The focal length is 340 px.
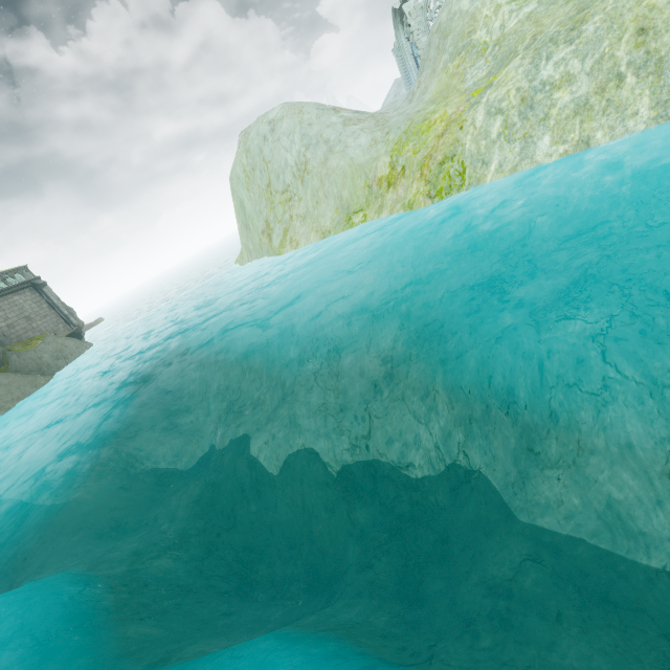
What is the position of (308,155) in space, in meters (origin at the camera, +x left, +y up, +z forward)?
(1.60, 10.79, 20.12)

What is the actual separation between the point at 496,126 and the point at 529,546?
13.1m

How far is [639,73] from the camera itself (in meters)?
9.04

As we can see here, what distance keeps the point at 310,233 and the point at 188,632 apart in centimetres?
1810

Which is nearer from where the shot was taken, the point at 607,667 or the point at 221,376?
the point at 607,667

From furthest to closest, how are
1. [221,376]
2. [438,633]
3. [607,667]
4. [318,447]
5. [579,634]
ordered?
[221,376]
[318,447]
[438,633]
[579,634]
[607,667]

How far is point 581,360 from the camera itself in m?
7.38

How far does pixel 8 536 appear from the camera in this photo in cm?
1529

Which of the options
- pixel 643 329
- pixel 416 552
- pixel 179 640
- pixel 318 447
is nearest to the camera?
pixel 643 329

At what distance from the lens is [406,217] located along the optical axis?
14.5m

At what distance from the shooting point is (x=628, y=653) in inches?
219

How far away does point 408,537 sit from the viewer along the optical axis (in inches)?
444

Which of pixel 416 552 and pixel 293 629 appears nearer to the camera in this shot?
pixel 293 629

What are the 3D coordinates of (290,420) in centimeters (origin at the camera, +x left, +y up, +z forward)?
(196, -376, 1476)

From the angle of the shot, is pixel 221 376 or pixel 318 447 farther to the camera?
pixel 221 376

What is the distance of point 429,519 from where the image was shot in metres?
11.4

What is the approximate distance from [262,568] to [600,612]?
11684 mm

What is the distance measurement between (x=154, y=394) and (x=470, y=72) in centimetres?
3026

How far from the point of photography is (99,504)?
17.2 metres

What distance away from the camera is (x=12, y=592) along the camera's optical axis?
31.6 ft

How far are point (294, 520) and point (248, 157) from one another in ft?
76.5

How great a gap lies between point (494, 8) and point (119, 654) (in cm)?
2614

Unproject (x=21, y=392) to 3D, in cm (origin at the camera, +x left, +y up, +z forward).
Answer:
(2061, -375, 2202)
